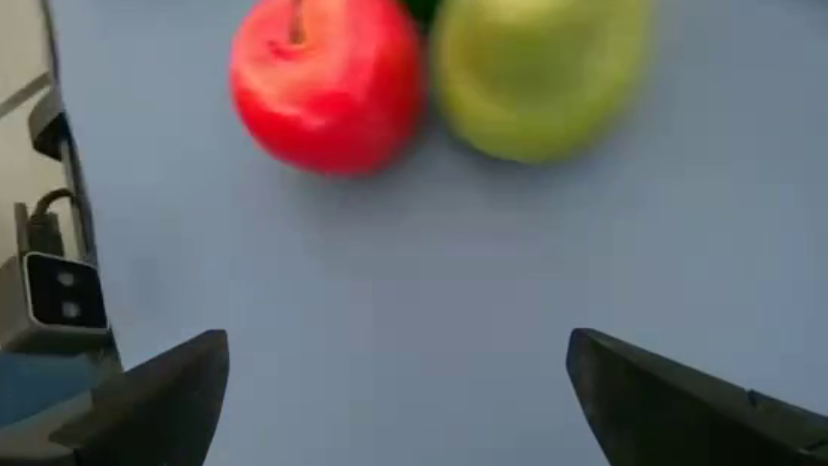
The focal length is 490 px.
how much to move the arm left or right and up or down so it lines up with the apple @ (327, 74)
(in millimeters) Answer in JSON. Count right and up as positive.
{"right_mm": -19, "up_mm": 58}
How far in front of the end effector tip, along its axis, is the apple @ (327, 74) in millimeters? Answer in JSON.
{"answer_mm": 95}
